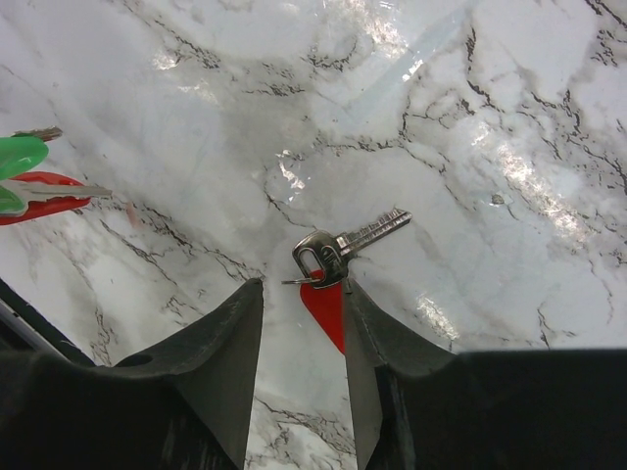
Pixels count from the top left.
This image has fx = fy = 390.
Horizontal centring requires the red-tagged key at (37, 210) to move toward the right.
Horizontal move in the image needed to bring the red tag at (323, 303) to the red-tagged key at (37, 210): left.
The small metal key at (331, 252), compared to the red-tagged key at (37, 210), appears on the right side in the image.
In image terms, the vertical direction the red tag at (323, 303) must move to reach the red-tagged key at (37, 210) is up.
